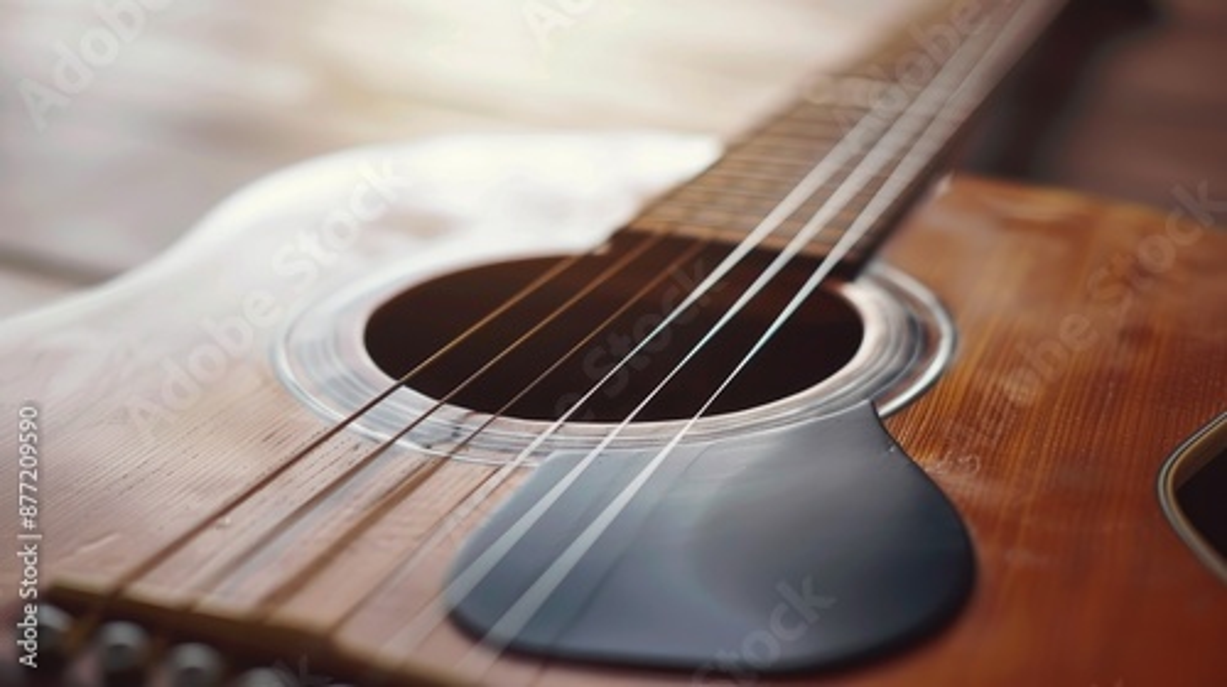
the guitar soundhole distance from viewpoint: 42.2 centimeters.
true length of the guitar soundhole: 10.0 centimeters.
